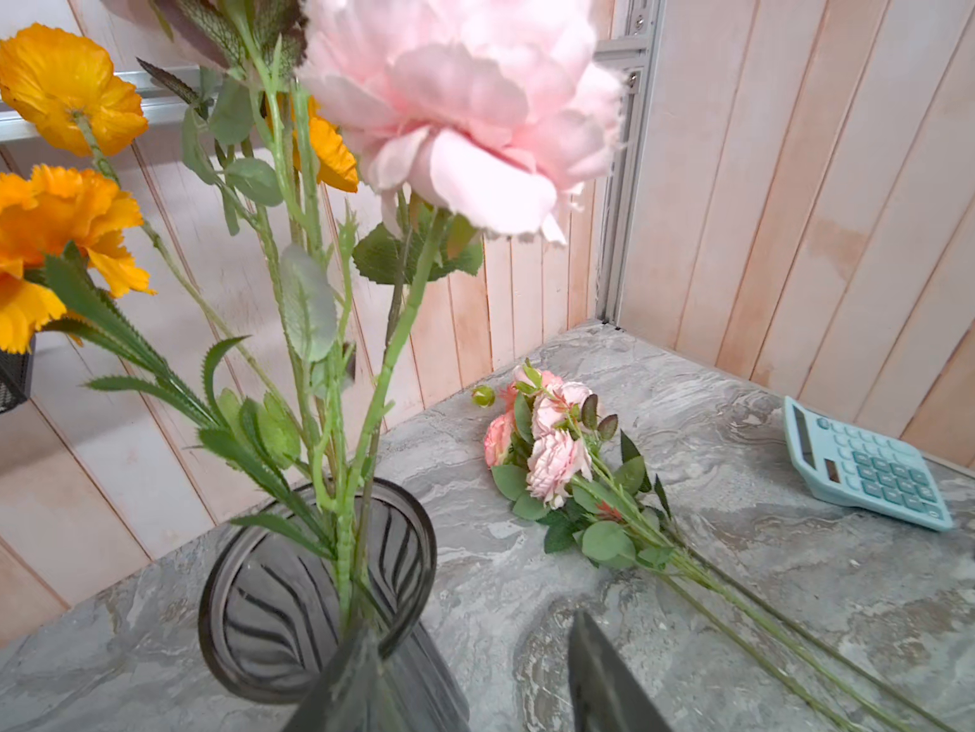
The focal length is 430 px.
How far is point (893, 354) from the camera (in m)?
0.529
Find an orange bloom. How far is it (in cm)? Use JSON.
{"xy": [54, 77], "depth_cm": 21.4}
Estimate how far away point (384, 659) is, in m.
0.163
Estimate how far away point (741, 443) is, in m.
0.508
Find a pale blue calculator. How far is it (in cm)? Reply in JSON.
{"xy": [860, 468], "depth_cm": 44.0}
